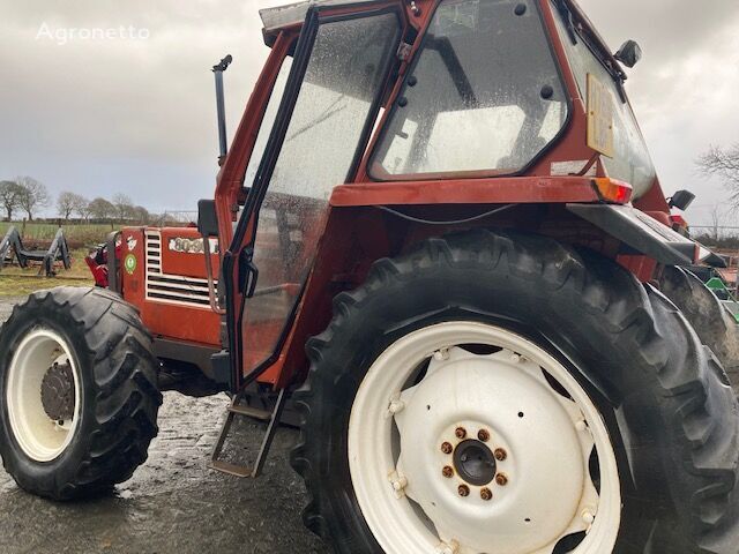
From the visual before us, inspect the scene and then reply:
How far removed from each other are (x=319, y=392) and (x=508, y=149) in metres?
1.11

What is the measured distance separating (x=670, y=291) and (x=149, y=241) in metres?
3.13

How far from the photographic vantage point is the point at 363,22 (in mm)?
2496

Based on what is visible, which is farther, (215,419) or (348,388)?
(215,419)

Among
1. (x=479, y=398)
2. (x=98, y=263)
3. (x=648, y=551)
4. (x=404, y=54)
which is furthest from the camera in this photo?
(x=98, y=263)

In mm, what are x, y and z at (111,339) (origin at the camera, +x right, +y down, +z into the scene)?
(-1289, 314, 3039)

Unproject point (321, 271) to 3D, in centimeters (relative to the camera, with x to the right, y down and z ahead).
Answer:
(-20, -2, 251)

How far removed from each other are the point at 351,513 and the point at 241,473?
2.02ft

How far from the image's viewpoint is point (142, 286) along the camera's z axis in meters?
3.86

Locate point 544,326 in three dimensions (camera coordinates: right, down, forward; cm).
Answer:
(53, 15, 185)

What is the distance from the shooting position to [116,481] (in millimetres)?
3131

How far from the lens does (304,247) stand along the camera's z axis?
260 cm

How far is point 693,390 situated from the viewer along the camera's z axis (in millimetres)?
1683

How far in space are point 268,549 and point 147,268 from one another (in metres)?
1.97

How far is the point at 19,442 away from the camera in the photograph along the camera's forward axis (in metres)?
3.30

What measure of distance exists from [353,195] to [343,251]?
364mm

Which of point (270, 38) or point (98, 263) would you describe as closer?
point (270, 38)

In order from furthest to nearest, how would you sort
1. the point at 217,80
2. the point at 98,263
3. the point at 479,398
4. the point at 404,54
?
the point at 98,263 > the point at 217,80 > the point at 404,54 > the point at 479,398

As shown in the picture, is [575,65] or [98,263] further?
[98,263]

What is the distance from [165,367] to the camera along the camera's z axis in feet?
12.3

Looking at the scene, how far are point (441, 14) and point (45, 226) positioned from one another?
25.1 metres

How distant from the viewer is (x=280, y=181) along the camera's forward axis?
102 inches

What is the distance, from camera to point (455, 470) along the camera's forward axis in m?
2.09
